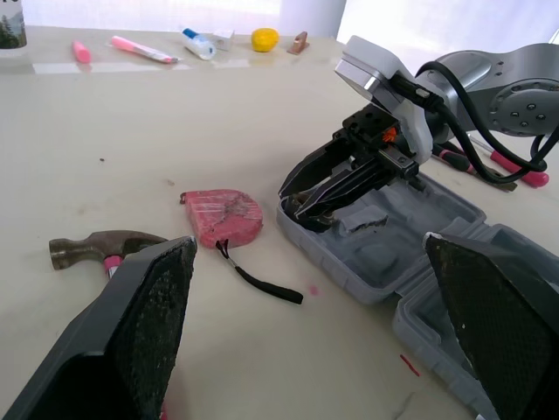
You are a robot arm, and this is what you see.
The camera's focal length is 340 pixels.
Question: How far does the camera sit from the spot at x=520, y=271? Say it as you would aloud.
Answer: Seven centimetres.

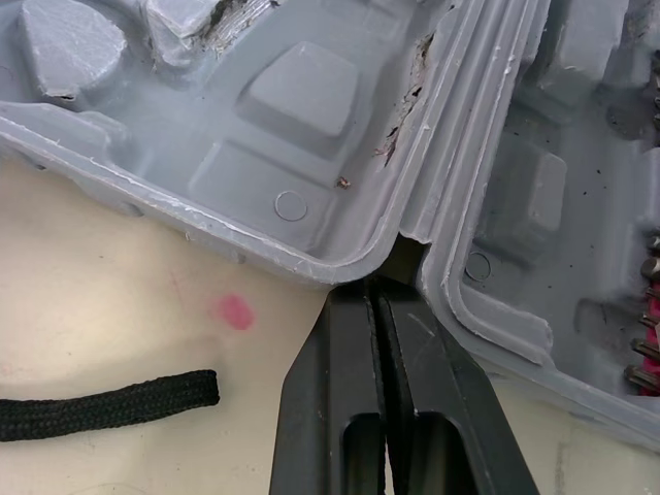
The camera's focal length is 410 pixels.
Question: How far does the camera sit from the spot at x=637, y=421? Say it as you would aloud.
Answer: Nine centimetres.

